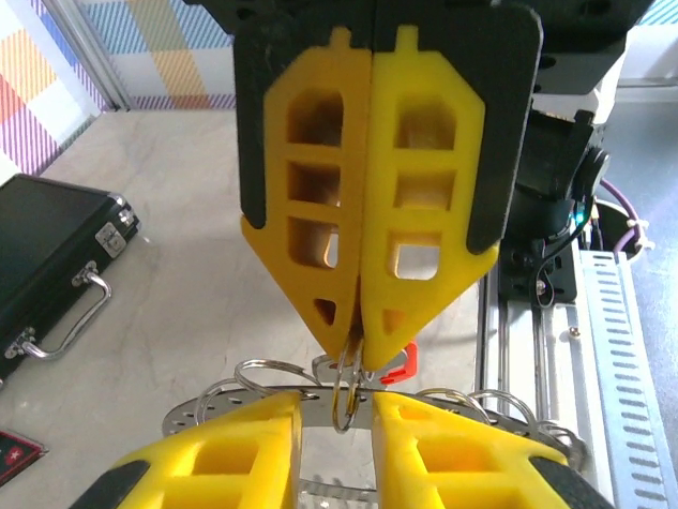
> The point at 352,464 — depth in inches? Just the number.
13.2
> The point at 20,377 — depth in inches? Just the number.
17.1
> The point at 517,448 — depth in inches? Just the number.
2.6
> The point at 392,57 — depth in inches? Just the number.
2.7
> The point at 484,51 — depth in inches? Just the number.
2.6
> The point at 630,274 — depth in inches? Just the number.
16.3
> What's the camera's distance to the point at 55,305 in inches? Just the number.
18.1
